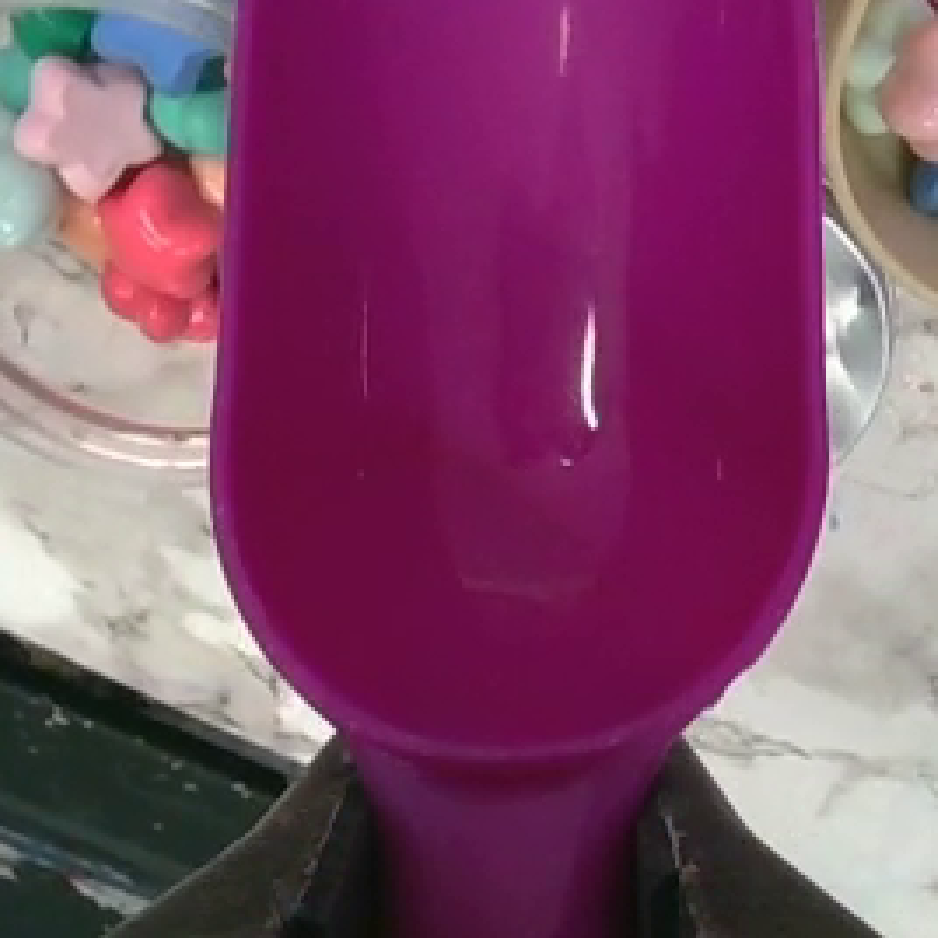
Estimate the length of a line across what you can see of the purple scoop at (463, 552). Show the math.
Actual size ≈ 5.4 cm
Endpoints: (222, 552), (810, 552)
Apparent size = 810 - 222 = 588 px
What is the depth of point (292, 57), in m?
0.141
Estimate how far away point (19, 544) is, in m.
0.327
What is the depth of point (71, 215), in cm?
24.5
